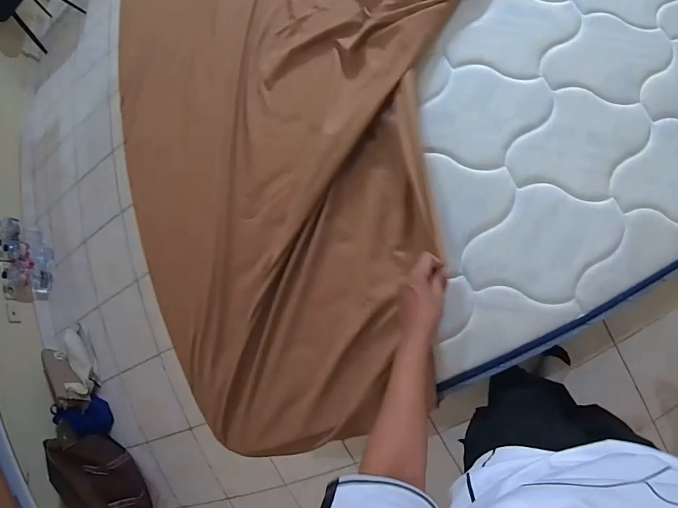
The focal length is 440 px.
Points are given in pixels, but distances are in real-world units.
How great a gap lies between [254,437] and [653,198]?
906 millimetres

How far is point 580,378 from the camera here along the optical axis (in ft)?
3.609

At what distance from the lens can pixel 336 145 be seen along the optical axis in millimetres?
789

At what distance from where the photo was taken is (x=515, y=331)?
690 mm

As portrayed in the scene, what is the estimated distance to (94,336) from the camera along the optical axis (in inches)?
67.67

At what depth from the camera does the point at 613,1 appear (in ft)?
2.178

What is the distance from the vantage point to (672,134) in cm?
62.3

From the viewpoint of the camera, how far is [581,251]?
0.667 meters

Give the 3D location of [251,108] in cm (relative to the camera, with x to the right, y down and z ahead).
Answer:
(-19.9, -29.5, 88.7)

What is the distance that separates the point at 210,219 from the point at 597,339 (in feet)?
3.514

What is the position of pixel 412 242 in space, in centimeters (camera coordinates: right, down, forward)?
(12.7, -2.0, 75.5)

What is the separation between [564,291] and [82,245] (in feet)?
6.423

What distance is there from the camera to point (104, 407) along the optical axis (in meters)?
1.708

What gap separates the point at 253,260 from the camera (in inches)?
33.92

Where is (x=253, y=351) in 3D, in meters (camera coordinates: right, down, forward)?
(-0.178, 0.192, 0.852)
